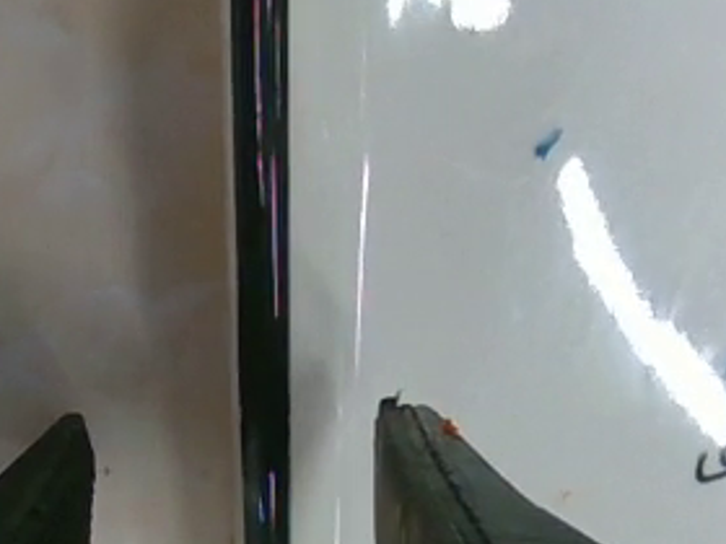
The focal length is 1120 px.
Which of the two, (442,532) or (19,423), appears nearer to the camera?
(442,532)

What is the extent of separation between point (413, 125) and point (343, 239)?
1.8 cm

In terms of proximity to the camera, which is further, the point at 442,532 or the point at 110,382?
the point at 110,382

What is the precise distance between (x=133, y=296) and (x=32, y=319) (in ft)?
0.04

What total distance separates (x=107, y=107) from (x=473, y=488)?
0.201ft

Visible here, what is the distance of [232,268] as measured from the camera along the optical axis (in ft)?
0.49

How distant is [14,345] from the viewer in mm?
139

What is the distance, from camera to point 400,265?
0.16 meters

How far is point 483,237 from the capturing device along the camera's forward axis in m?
0.17

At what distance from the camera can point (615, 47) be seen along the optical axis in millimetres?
163

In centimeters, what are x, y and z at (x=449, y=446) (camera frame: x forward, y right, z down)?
(13.6, 1.0, 2.1)

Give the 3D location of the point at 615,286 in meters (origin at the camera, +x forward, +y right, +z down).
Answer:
(0.182, 0.039, 0.002)

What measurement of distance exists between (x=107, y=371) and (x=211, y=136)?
0.04m

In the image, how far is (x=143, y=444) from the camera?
15.5 cm

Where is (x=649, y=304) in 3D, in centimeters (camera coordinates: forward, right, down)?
(18.7, 4.6, 0.5)

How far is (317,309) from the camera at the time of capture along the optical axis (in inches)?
6.18

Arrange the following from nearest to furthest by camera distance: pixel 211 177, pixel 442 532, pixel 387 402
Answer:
1. pixel 442 532
2. pixel 211 177
3. pixel 387 402

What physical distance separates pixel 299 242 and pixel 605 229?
5.2cm

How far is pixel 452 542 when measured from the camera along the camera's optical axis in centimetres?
10.6

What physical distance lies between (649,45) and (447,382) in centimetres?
5.7

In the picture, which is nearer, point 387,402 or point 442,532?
point 442,532

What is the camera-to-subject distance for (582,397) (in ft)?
0.62

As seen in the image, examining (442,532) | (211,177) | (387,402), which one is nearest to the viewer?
(442,532)
